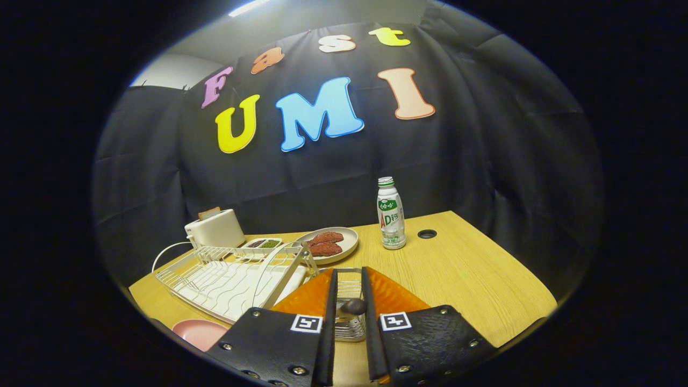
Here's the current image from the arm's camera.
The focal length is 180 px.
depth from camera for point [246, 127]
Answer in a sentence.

Point [246, 127] sits about 66.9 centimetres away.

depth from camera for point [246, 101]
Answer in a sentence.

Point [246, 101] sits about 64.4 centimetres away.

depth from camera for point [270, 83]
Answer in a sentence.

Point [270, 83] sits about 61.3 centimetres away.

